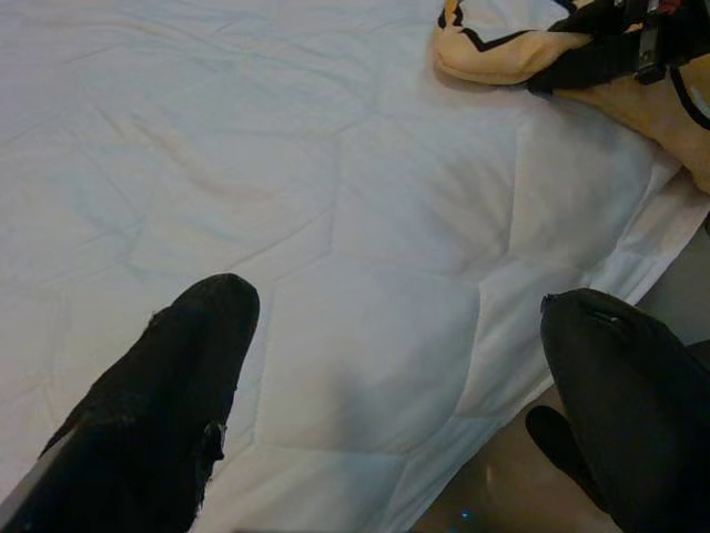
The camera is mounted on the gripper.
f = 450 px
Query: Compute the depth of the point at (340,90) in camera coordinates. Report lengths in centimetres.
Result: ~31.8cm.
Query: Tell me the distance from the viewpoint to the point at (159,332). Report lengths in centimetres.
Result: ~7.4cm.
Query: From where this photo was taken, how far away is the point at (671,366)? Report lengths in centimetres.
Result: ~6.9cm.
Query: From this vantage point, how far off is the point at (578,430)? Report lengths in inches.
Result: ~3.2in.
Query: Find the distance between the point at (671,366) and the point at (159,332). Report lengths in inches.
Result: ~3.2in.
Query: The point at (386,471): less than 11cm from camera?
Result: No.
